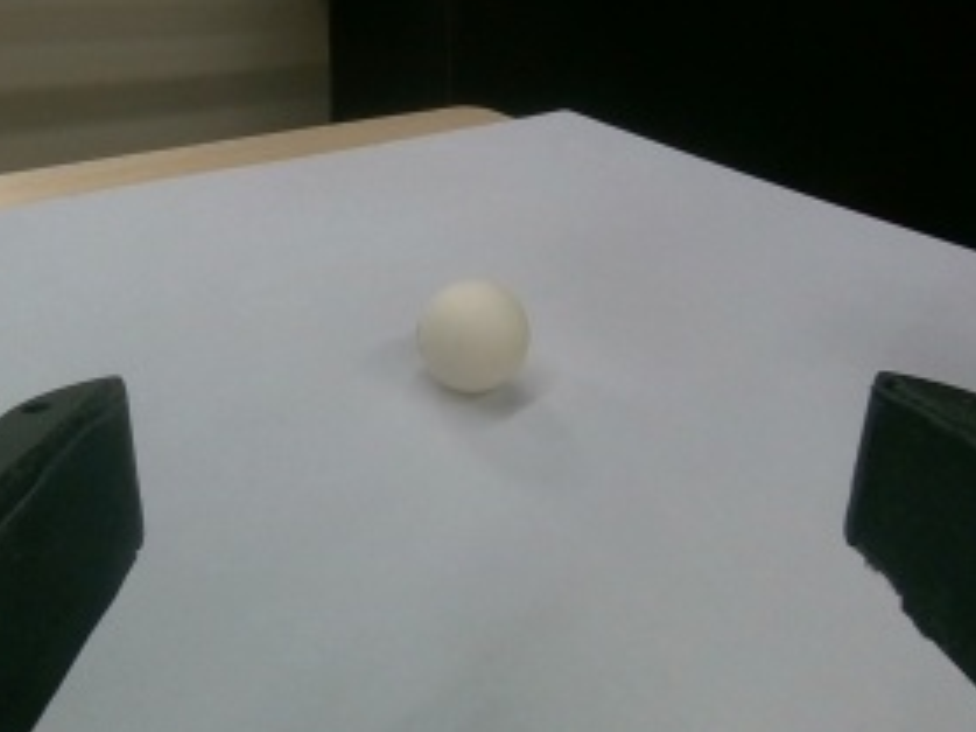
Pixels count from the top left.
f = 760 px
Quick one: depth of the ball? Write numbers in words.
Two hundred fifty-six millimetres

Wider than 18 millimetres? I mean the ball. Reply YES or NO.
YES

